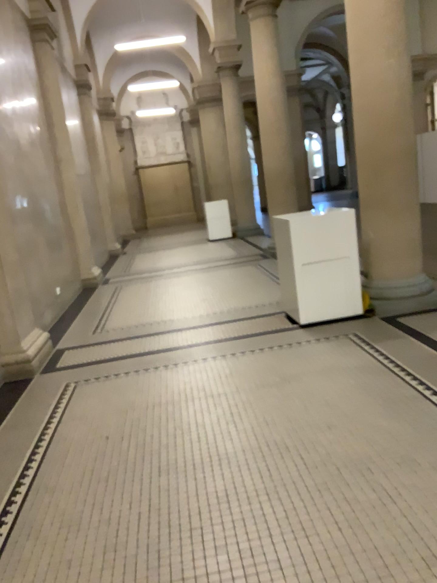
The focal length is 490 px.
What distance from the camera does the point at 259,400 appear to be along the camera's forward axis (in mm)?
3113

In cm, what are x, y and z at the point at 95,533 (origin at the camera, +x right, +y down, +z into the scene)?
(-53, 104, 210)

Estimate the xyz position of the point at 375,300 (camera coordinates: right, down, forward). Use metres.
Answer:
(1.48, 0.10, 4.67)

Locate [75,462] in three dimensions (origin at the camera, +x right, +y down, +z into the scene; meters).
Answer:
(-0.79, 0.95, 2.71)

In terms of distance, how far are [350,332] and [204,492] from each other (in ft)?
7.58

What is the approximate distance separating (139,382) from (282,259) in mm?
1761

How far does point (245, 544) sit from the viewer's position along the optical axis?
1.90 m

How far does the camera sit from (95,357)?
14.5 feet

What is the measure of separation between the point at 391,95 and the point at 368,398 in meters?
2.73

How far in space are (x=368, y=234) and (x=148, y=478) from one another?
312 cm

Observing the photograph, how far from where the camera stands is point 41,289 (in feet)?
16.4

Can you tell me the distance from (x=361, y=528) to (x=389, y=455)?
20.5 inches

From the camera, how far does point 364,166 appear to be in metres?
4.41

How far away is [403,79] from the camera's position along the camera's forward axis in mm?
4246

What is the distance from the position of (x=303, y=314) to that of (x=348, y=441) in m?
2.05

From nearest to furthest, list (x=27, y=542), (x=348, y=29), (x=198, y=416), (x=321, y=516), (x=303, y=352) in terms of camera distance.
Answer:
(x=321, y=516), (x=27, y=542), (x=198, y=416), (x=303, y=352), (x=348, y=29)

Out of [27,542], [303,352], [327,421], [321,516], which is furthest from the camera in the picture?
[303,352]

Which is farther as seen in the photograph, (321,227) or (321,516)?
(321,227)

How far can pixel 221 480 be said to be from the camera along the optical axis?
2.34m

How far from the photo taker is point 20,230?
463 centimetres

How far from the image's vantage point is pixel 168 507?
7.18ft

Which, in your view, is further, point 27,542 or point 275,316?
point 275,316

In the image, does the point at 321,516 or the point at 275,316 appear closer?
the point at 321,516
